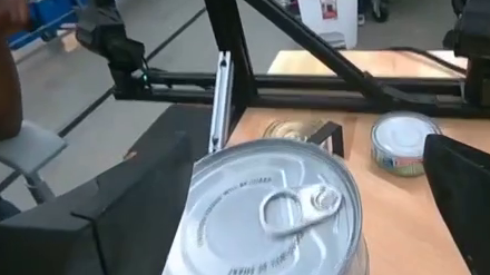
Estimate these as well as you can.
Prompt: lateral delta fingertips to the pale pull-tab tin located at 317,197
Use a full sentence.
Response: The arm's lateral step to align the jaws with the pale pull-tab tin located at 317,197 is 0.5 cm right.

Prompt: I need to know whether the silvery pull-tab tin located at 305,251 is less than 2 cm from the hand's fingertips.
Response: nope

Prompt: In the eye-in-hand camera, how far vertically is the pale pull-tab tin located at 317,197 from the gripper's approach line? Use a full sentence.
Response: Aligning the fingers with the pale pull-tab tin located at 317,197, as seen in the wrist camera, takes a vertical move of 3.4 cm down.

Prompt: The pale pull-tab tin located at 317,197: still ahead of the fingertips after they advance 1 cm in the direction they face?
Response: yep

